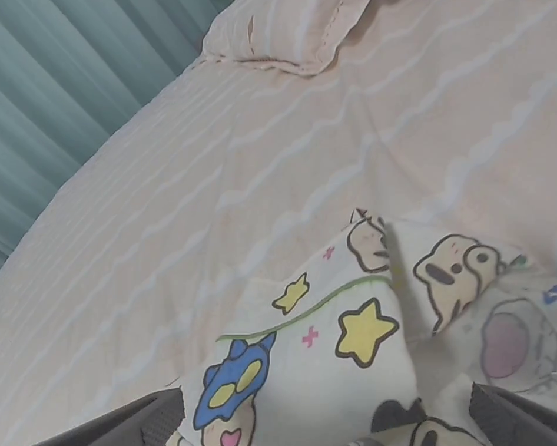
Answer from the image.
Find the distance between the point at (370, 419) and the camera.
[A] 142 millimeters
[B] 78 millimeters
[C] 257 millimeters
B
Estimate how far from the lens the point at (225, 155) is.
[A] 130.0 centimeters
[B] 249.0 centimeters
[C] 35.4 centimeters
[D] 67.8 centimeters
C
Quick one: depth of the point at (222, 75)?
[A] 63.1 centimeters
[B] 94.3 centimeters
A
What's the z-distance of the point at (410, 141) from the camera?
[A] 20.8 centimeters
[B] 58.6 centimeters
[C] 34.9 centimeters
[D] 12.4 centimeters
A
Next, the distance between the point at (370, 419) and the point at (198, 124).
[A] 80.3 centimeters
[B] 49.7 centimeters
B
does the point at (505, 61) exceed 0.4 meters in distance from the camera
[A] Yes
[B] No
B
